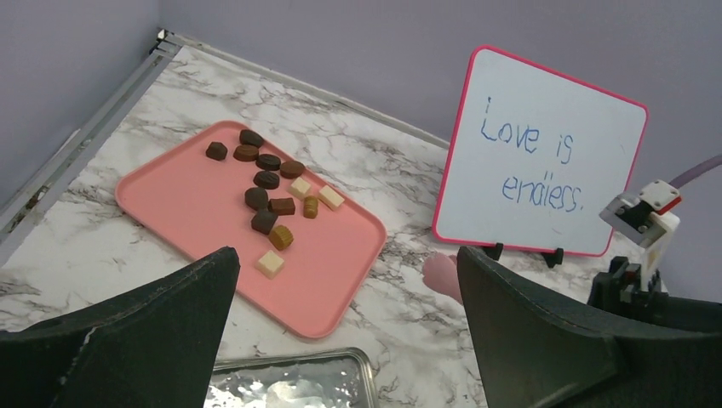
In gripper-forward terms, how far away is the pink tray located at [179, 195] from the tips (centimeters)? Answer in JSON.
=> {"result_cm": 22.8}
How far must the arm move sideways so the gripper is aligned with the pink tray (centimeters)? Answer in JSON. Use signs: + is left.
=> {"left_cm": 22.3}
